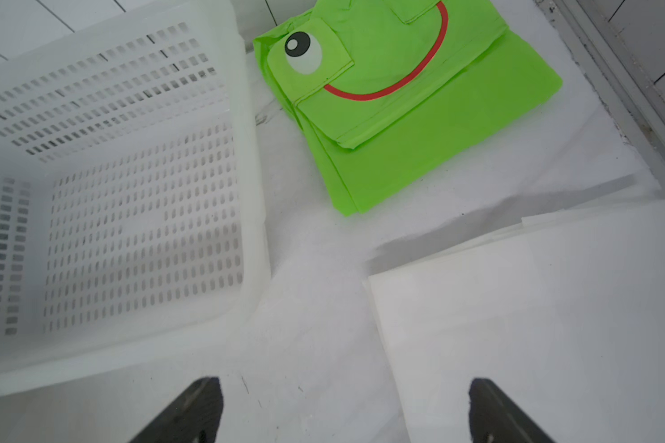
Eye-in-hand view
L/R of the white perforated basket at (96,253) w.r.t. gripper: left
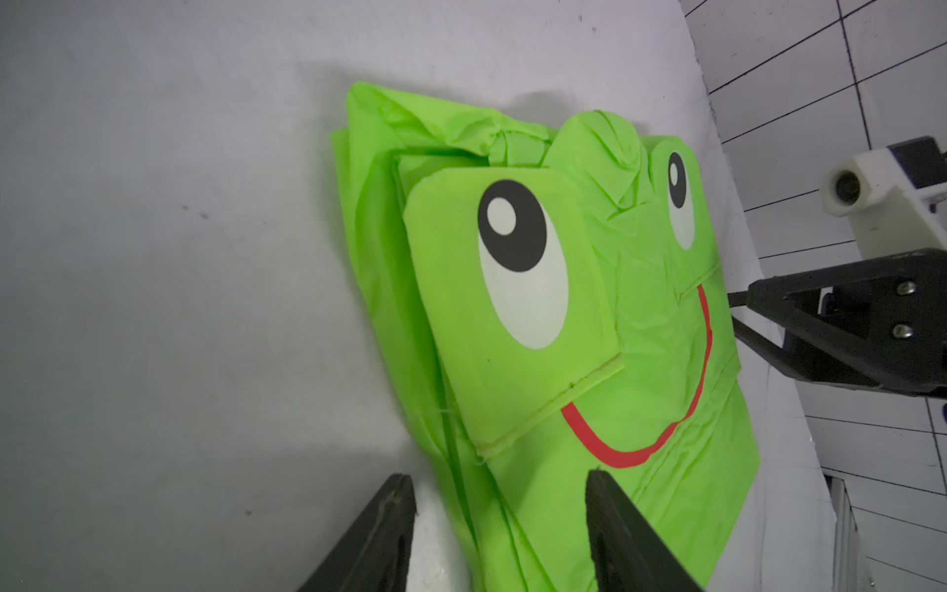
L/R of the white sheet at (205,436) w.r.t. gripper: left
